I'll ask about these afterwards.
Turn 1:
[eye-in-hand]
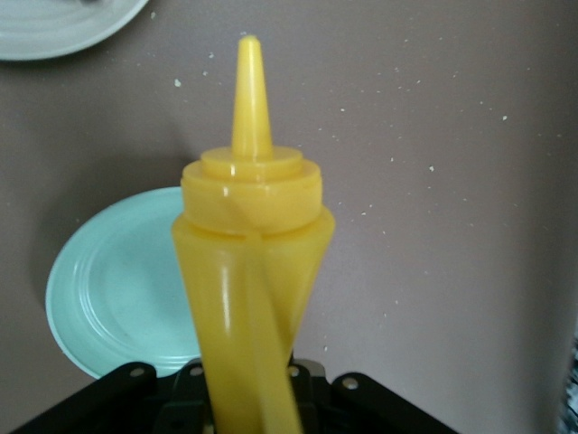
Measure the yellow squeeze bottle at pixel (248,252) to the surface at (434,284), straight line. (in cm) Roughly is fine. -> 36 cm
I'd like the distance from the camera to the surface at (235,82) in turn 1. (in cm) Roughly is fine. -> 25 cm
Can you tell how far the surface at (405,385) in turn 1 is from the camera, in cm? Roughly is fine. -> 46 cm
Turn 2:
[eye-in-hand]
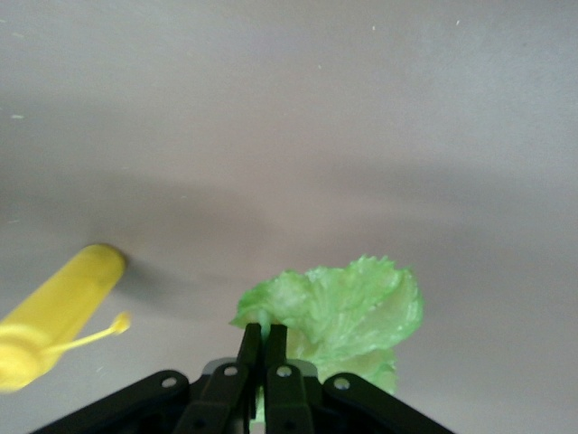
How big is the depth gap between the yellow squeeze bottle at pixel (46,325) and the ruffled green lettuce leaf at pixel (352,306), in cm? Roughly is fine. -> 10 cm
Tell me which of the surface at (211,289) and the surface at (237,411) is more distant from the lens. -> the surface at (211,289)
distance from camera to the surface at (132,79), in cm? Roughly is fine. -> 31 cm
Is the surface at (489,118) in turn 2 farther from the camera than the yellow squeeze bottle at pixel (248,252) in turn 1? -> yes
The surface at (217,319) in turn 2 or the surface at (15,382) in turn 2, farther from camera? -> the surface at (217,319) in turn 2
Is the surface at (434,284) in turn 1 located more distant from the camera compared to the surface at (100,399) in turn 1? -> yes
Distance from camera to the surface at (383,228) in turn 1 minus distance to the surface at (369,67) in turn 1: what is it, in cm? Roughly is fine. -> 7 cm
